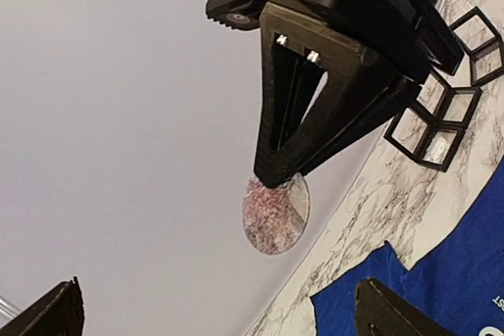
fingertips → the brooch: 0.06 meters
